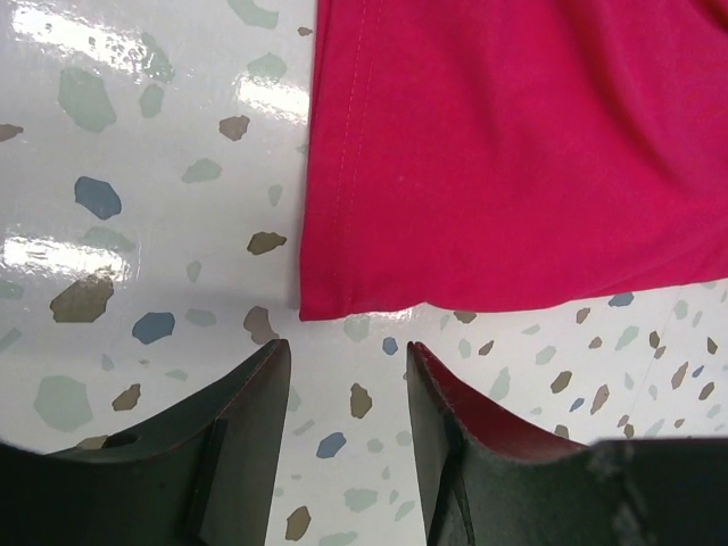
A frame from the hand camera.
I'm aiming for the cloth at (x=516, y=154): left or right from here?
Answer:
right
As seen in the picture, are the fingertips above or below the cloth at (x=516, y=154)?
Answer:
below
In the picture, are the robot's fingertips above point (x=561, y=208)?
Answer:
no
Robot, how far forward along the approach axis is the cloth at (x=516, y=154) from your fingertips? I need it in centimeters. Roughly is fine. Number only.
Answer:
10
